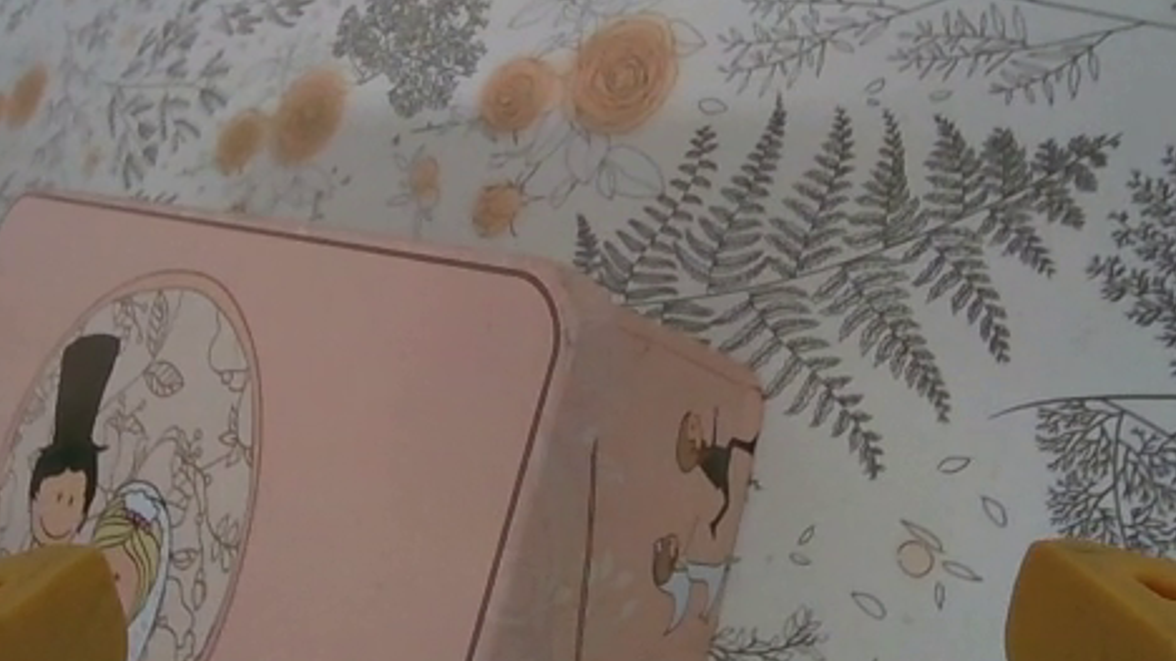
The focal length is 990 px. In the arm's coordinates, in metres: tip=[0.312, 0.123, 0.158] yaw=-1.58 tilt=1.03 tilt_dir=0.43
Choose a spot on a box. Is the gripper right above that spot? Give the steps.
Box: at (310, 513)
Spot straight below the gripper: (980, 638)
Offset right in the picture ~ -0.103 m
Offset up in the picture ~ 0.024 m
Picture right, in the arm's axes = (cos(yaw), sin(yaw)) = (cos(-1.58), sin(-1.58)) = (-0.009, -1.000)
Picture up, in the arm's axes = (-sin(yaw), cos(yaw)) = (1.000, -0.009)
Move = offset right * picture right + offset up * picture up = -0.103 * (-0.009, -1.000) + 0.024 * (1.000, -0.009) = (0.025, 0.103) m
Target = tip + move = (0.312, 0.123) + (0.025, 0.103) = (0.337, 0.226) m
Length of the move = sqrt(0.025**2 + 0.103**2) = 0.106 m
Lined up (within 0.02 m)? 0.106 >= 0.02, so no
